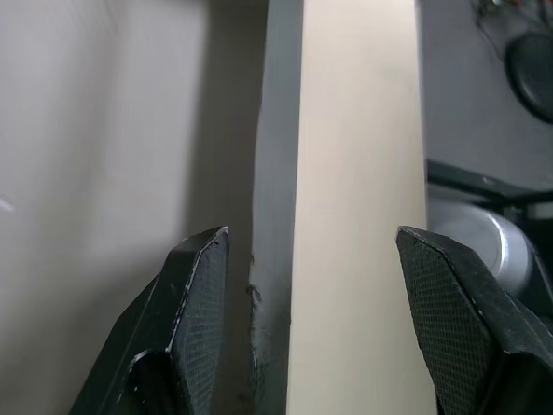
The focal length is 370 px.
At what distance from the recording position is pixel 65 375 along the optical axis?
102 mm

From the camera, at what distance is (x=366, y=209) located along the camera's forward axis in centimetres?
15.5

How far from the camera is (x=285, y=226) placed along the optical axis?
0.10 metres

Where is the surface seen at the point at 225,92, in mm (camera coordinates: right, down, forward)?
(-20, -45, 143)

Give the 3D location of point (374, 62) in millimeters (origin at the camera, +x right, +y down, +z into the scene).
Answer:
(47, -70, 177)

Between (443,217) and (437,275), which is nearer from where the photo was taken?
(437,275)

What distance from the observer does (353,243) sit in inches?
5.85

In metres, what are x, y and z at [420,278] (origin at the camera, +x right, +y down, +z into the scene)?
(0.035, 0.017, 0.089)

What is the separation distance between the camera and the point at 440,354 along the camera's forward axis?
0.08 m

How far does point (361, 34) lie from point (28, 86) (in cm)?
14.3

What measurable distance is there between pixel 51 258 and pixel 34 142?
1.48 inches

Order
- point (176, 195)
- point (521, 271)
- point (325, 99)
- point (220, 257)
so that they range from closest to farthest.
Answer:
point (220, 257) < point (176, 195) < point (325, 99) < point (521, 271)

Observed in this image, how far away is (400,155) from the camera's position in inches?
6.66

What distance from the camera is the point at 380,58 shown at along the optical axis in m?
0.18

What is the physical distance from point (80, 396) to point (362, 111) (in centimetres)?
15.0

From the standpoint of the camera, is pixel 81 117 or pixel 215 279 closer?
pixel 215 279

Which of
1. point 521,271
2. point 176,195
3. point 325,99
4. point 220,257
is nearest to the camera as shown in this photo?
point 220,257

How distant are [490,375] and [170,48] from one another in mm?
141

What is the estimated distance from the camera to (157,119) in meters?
0.13

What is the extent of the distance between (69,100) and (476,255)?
0.13 meters

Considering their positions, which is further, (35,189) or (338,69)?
(338,69)

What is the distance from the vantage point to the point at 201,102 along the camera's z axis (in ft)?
0.46

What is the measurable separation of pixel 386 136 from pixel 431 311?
10.6 centimetres
